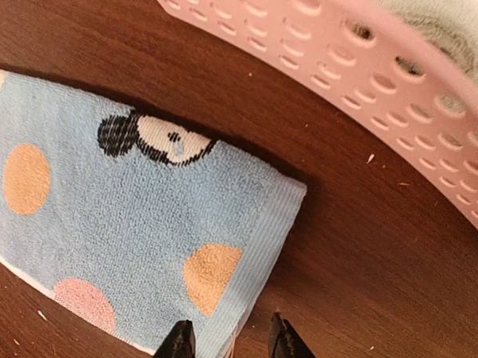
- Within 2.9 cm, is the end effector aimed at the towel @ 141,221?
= no
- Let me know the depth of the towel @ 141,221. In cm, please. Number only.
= 12.5
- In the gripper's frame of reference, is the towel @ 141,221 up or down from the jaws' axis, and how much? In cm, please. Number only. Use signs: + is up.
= 2.2
